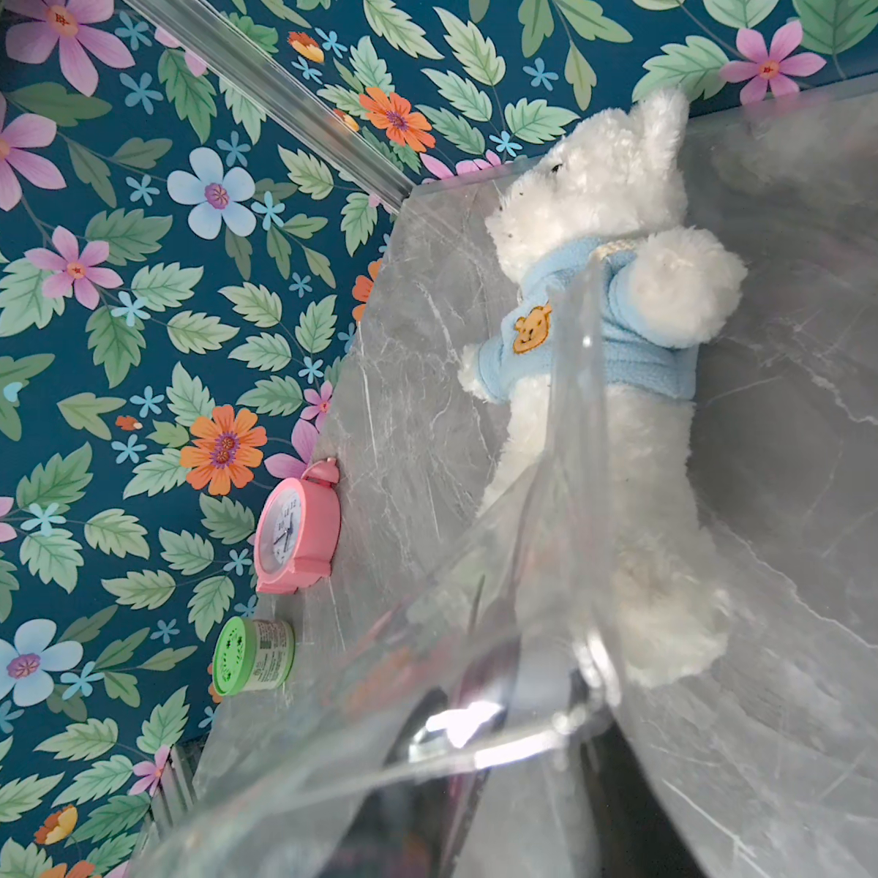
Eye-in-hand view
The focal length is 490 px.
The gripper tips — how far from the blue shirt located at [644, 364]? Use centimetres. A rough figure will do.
18 centimetres away.
